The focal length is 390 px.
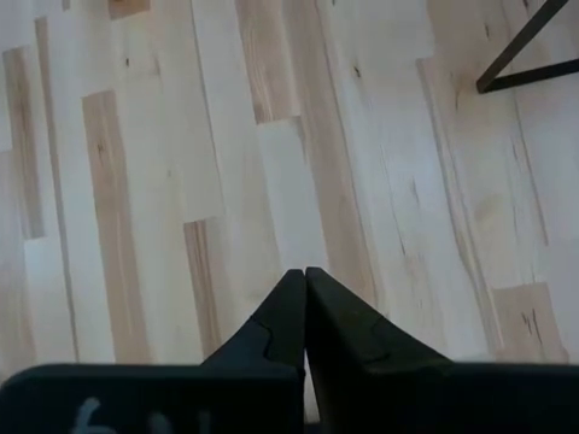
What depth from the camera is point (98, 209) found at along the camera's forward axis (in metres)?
0.388

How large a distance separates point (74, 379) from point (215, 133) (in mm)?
365

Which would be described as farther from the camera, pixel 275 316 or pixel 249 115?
pixel 249 115

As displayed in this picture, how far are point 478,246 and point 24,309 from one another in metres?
0.446

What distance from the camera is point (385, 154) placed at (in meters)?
0.363

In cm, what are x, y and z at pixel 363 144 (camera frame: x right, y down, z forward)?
(6.7, -6.7, 36.5)

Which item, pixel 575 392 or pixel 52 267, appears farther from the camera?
pixel 52 267

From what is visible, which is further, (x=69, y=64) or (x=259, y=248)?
(x=69, y=64)

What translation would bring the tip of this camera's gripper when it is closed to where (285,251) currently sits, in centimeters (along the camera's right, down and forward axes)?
(-0.8, 1.3, 25.6)

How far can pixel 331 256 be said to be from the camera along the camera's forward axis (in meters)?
0.361

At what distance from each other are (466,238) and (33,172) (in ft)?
1.423

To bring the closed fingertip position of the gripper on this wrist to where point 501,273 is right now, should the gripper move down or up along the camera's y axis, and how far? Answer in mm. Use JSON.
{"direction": "down", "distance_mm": 29}

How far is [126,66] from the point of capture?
0.397 meters

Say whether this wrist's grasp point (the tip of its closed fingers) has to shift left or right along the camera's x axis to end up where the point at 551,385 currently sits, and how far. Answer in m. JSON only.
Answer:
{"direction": "right", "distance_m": 0.019}

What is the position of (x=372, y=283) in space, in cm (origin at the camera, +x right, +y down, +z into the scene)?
(7.3, 6.0, 35.5)

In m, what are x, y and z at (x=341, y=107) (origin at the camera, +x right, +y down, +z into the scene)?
(0.048, -0.102, 0.370)

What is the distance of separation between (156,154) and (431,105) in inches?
10.44

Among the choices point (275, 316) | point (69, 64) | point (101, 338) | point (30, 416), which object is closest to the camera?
point (30, 416)

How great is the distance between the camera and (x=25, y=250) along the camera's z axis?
1.288ft

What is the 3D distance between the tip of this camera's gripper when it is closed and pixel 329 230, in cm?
25.5

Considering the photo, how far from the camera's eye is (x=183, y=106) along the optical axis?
0.387 m

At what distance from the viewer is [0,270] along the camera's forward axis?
15.51 inches

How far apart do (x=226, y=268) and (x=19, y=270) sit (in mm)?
224

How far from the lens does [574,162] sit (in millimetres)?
346

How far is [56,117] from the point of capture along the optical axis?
0.401 meters

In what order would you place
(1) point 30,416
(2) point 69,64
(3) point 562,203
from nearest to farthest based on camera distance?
(1) point 30,416 → (3) point 562,203 → (2) point 69,64

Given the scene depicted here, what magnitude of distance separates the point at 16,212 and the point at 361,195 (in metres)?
0.357
